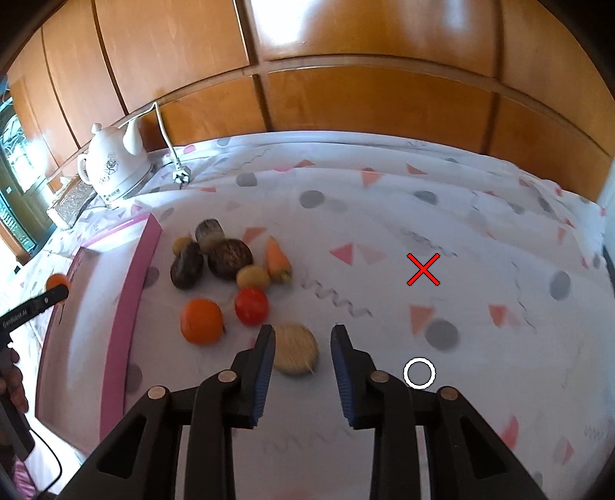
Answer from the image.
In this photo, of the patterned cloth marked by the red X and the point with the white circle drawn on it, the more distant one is the patterned cloth marked by the red X.
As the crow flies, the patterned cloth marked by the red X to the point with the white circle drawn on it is 10cm.
